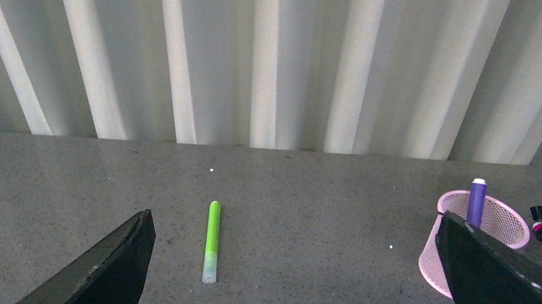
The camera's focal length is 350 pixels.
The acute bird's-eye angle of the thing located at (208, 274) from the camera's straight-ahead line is 6 degrees.
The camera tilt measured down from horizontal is 30 degrees.
